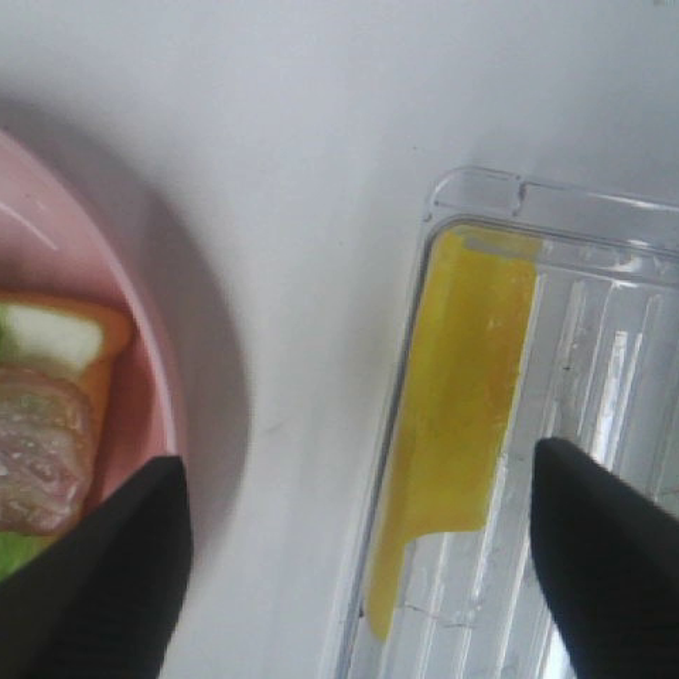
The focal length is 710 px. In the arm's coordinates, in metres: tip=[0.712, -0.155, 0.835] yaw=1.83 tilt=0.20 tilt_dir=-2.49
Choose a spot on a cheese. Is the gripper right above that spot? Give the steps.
Cheese: pixel (457, 396)
Spot straight below the gripper: (365, 361)
Error right in the image ≈ 0.027 m
Error up in the image ≈ -0.006 m
Image right, in the arm's axes = (cos(yaw), sin(yaw)) = (cos(1.83), sin(1.83)) = (-0.256, 0.967)
Image up, in the arm's axes = (-sin(yaw), cos(yaw)) = (-0.967, -0.256)
Move = error right * image right + error up * image up = 0.027 * (-0.256, 0.967) + (-0.006) * (-0.967, -0.256) = (-0.001, 0.028) m
New position = tip + move = (0.712, -0.155) + (-0.001, 0.028) = (0.711, -0.127) m
Length of the move = sqrt((-0.001)^2 + 0.028^2) = 0.028 m
Lined up (within 0.02 m)? 0.028 >= 0.02, so no
